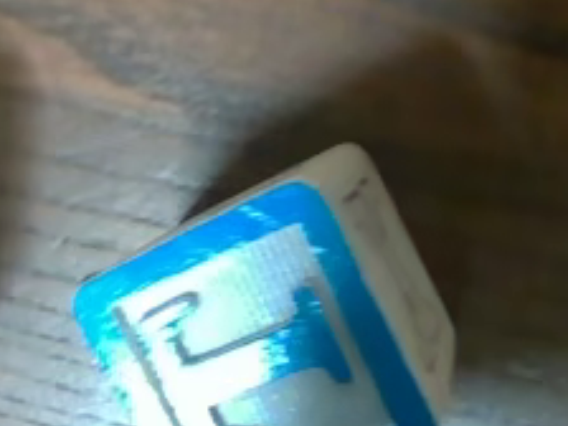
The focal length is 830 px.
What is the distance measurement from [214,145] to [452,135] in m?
0.031

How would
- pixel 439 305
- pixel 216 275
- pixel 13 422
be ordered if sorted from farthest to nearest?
pixel 13 422
pixel 439 305
pixel 216 275

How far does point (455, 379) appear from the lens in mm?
109

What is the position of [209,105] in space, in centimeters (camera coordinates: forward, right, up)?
(11.0, -1.0, 1.4)

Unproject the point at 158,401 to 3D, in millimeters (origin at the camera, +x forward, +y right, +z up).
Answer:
(88, -14, -21)

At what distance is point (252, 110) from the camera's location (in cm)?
10.9

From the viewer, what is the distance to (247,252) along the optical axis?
8.3 centimetres

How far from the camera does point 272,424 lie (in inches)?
3.39

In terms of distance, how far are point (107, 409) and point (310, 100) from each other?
56 mm

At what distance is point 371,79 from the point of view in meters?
0.104

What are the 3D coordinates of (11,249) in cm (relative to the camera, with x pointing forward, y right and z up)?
(12.1, -4.0, -0.6)

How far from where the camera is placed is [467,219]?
0.105 metres

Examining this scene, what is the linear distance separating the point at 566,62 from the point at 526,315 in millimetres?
32

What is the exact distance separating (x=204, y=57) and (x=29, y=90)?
1.03 inches

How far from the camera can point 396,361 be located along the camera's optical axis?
0.083 metres

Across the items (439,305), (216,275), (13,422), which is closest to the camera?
(216,275)

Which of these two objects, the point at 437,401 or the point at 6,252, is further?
the point at 6,252

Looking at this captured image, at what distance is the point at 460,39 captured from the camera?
101 millimetres

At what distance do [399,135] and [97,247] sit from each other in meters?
0.046

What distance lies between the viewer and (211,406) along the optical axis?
0.286 feet

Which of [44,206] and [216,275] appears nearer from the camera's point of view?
[216,275]

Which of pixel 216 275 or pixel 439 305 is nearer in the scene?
pixel 216 275
